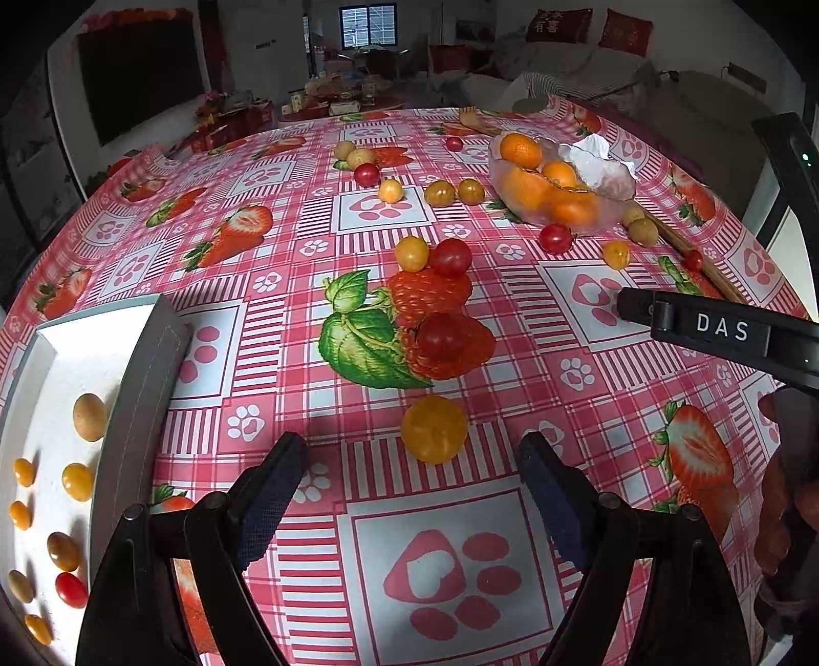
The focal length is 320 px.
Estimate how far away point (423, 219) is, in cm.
21.7
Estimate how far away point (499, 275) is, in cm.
17.9
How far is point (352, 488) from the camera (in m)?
0.111
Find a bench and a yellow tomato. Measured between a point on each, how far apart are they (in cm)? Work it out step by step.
Bench: at (512, 563), depth ≈ 9.3 cm
Yellow tomato: at (434, 429), depth ≈ 10.7 cm
Difference in the image plane ≈ 5.8 cm
Depth difference = 10.7 - 9.3 = 1.4 cm
Total distance = √(difference in the image plane² + depth difference²) = √(5.8² + 1.4²) = 6.0 cm
